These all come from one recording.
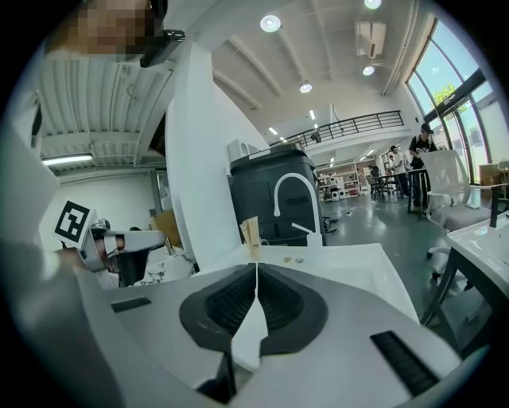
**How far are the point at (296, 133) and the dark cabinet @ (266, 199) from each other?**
about 579.5 cm

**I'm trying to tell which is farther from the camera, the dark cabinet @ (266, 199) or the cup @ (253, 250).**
the dark cabinet

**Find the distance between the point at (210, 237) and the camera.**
about 61.0 cm

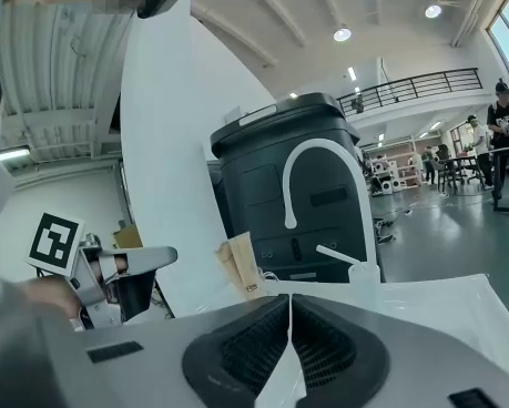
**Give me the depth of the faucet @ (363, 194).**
about 21.3 cm

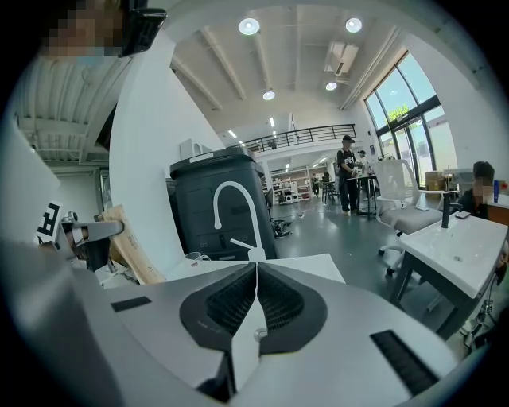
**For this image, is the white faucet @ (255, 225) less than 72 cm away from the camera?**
yes

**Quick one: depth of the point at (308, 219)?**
about 259.1 cm

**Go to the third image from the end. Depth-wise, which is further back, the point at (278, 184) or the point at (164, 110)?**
the point at (164, 110)

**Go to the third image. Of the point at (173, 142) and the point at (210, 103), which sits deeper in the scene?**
the point at (210, 103)

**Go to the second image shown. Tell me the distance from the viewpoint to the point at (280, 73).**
about 498.0 cm

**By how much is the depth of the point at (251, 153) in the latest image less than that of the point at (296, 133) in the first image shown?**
441.6 cm

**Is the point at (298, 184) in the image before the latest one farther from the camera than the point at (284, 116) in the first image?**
no

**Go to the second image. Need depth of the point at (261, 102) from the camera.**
about 253.2 cm

